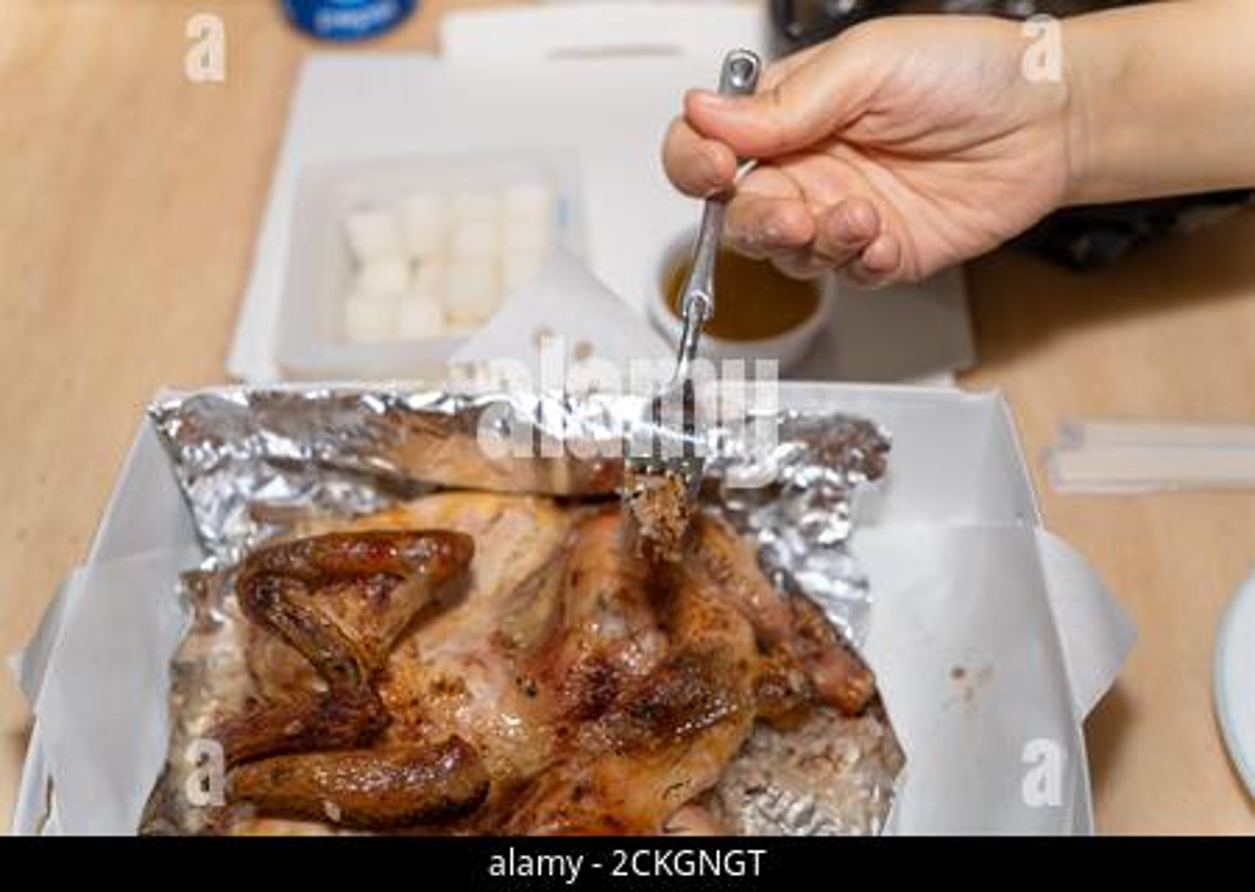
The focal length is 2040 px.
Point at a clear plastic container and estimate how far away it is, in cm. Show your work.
Location: (338, 260)
Opposite edges: (277, 333), (567, 151)
Size in the image = √((567 − 277)² + (333 − 151)²) = 342 px
Physical size ≈ 12.8 cm
Depth = focal length × physical size ÷ size in the image = 2040 × 12.8 ÷ 342 = 76.4 cm
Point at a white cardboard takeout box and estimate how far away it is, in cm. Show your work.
Location: (927, 645)
Opposite edges: (23, 662), (1119, 611)
Size in the image = √((1119 − 23)² + (662 − 611)²) = 1097 px
Physical size ≈ 33.3 cm
Depth = focal length × physical size ÷ size in the image = 2040 × 33.3 ÷ 1097 = 61.9 cm
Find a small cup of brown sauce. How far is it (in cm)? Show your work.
Location: (746, 308)
Opposite edges: (659, 285), (824, 327)
Size in the image = √((824 − 659)² + (327 − 285)²) = 170 px
Physical size ≈ 6.0 cm
Depth = focal length × physical size ÷ size in the image = 2040 × 6.0 ÷ 170 = 72.0 cm
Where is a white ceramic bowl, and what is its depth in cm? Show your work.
Location: (726, 347)
Opposite edges: (651, 291), (812, 344)
Size in the image = √((812 − 651)² + (344 − 291)²) = 169 px
Physical size ≈ 5.9 cm
Depth = focal length × physical size ÷ size in the image = 2040 × 5.9 ÷ 169 = 71.2 cm
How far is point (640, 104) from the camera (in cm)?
82.5
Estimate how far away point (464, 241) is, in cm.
76.1
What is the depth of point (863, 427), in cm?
64.4
